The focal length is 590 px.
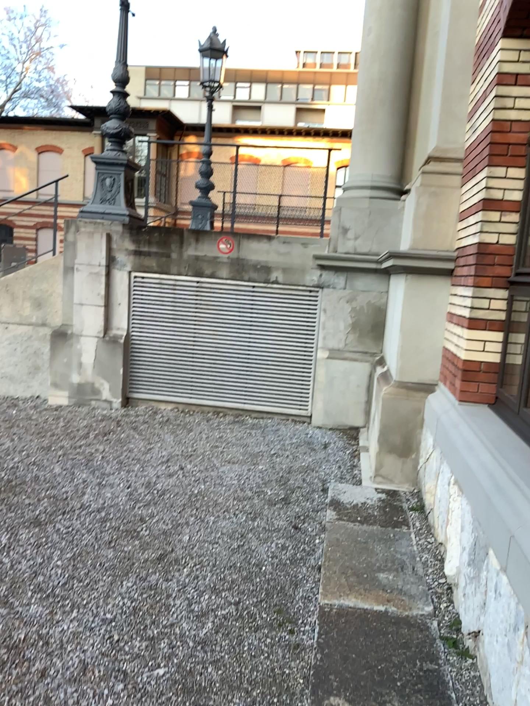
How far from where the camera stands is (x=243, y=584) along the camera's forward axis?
3.19 meters

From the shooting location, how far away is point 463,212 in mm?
3910

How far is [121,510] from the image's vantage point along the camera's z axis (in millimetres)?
4066

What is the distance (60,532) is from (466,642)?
241cm

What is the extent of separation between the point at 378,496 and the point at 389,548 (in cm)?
91

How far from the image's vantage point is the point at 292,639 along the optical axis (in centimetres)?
274

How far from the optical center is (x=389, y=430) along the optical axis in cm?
482

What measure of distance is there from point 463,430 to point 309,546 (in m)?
1.21

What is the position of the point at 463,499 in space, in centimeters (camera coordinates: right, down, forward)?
(100, 77, 293)

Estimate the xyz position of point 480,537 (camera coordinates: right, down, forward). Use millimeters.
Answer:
(964, 859, 2617)

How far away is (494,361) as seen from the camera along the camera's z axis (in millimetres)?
3760

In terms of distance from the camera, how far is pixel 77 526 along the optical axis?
3762 mm

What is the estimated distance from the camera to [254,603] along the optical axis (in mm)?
3014

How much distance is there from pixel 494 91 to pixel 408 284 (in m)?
1.64

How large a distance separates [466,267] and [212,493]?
2473 millimetres

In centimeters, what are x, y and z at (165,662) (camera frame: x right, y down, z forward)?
(-42, 136, 253)

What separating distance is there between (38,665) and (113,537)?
1191mm

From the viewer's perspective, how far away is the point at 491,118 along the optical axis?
3.75 metres
